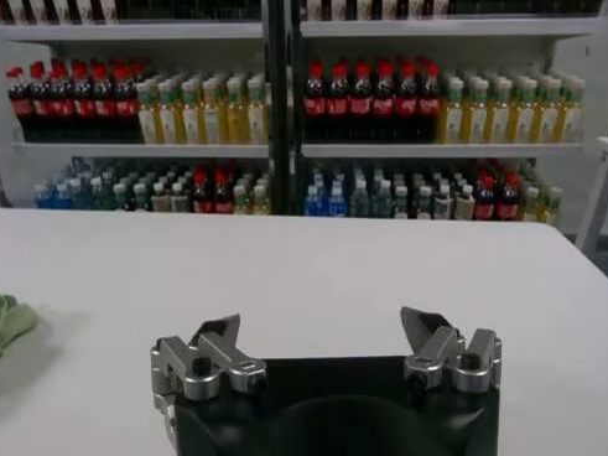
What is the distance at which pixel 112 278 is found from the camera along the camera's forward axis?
1.679ft

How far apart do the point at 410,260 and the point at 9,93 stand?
1.464 m

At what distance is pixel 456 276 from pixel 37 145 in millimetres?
1447

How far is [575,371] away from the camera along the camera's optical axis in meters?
0.366

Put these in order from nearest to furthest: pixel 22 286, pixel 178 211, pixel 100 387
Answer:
pixel 100 387
pixel 22 286
pixel 178 211

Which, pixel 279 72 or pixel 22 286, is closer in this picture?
pixel 22 286

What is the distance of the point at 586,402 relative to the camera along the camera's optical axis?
0.335 meters

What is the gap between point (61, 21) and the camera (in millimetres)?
1287

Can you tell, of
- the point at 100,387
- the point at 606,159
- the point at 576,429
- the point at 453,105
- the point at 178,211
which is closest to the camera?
the point at 576,429

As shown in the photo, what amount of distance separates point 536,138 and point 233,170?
3.354ft

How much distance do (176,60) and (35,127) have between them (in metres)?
0.541

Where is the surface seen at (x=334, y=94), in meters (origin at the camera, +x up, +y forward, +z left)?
(0.415, 1.285, -0.097)

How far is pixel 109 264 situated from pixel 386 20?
1.048 meters

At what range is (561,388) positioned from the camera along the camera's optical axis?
1.145ft

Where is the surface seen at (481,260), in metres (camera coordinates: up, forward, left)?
(-0.044, 0.537, -0.235)

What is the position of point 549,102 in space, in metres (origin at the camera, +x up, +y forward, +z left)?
(0.383, 1.231, -0.747)

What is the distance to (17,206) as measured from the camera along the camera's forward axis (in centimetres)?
149.4

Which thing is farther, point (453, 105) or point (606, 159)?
point (453, 105)

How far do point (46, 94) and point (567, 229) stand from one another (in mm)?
1800

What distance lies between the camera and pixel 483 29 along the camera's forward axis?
45.94 inches

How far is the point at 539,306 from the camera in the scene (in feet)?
1.475

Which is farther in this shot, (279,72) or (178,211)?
(178,211)

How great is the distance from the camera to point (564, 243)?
0.576 m
